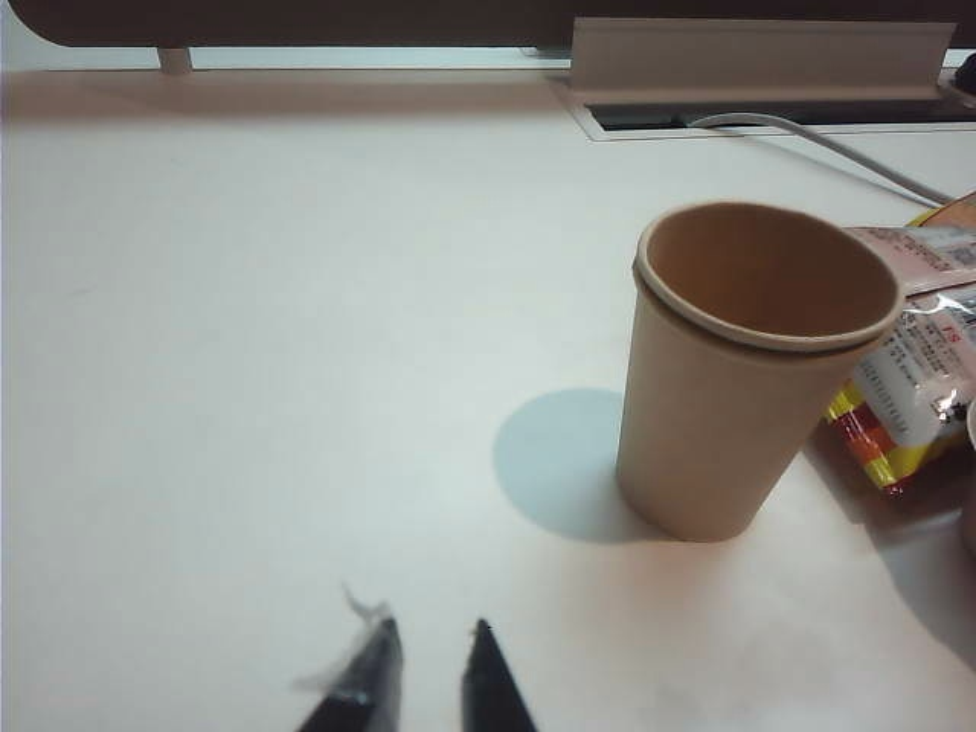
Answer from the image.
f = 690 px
A ruler laid along the paper cup at (755,368) would read about 11.3 cm.
From the image, the width of the paper cup at (755,368) is estimated at 6.7 cm.
